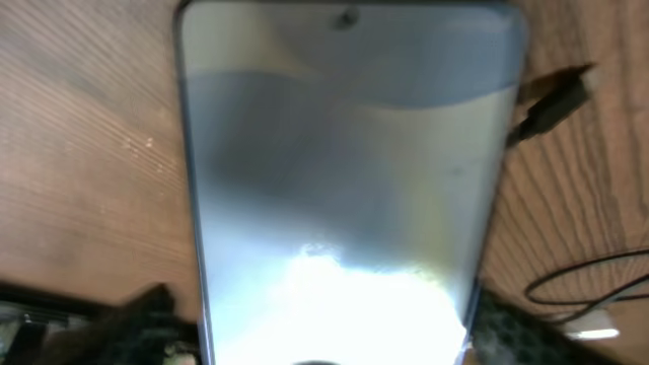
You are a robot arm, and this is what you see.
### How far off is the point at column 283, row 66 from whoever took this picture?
~3.2 inches

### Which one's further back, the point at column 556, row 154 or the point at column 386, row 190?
The point at column 556, row 154

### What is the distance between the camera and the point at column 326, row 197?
~3.5 inches

